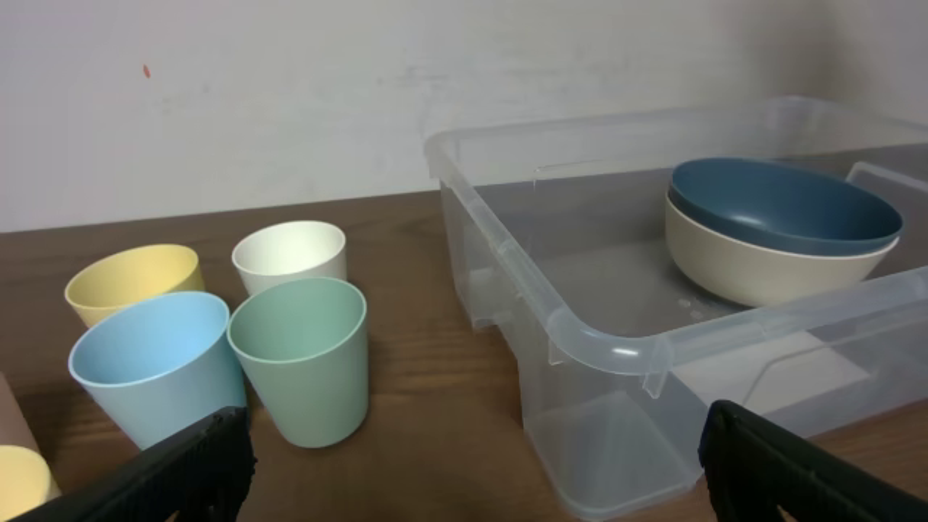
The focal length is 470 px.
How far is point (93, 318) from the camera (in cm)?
28.7
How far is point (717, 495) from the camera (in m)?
0.08
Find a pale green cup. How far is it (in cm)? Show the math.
Location: (297, 325)
Edge pixels: (296, 280), (301, 446)
Apparent size = sqrt((301 - 296)^2 + (446 - 280)^2) = 166 px
Real size: about 10.1 cm
Distance from the camera = focal length * real size / apparent size = 470 * 10.1 / 166 = 28.6 cm
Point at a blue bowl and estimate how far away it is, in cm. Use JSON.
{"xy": [780, 208], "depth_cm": 42.5}
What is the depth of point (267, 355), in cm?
29.3
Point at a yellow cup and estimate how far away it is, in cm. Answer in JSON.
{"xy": [150, 270], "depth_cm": 33.6}
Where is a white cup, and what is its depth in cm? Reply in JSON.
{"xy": [295, 251], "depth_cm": 36.5}
